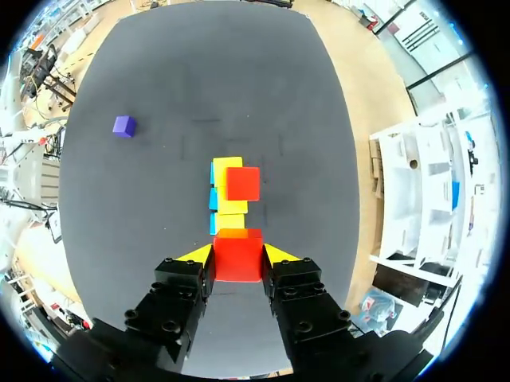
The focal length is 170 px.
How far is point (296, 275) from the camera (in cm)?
6.7
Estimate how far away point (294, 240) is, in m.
0.273
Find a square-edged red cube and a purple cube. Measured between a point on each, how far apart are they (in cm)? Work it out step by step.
Square-edged red cube: at (243, 179), depth ≈ 14.9 cm
Purple cube: at (124, 125), depth ≈ 21.2 cm
Gap in the image plane ≈ 21.6 cm
Depth gap = 21.2 - 14.9 = 6.3 cm
Total distance = sqrt(gap in the image plane^2 + depth gap^2) = sqrt(21.6^2 + 6.3^2) = 22.5 cm
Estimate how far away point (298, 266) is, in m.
0.074
